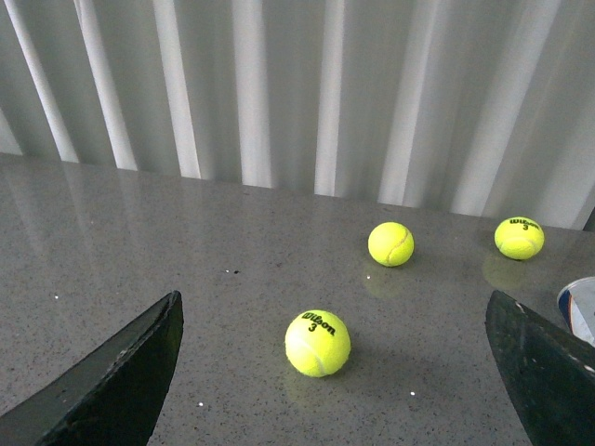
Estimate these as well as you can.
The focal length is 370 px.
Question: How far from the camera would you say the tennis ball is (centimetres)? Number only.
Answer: 35.8

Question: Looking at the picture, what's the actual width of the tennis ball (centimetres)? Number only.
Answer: 6.7

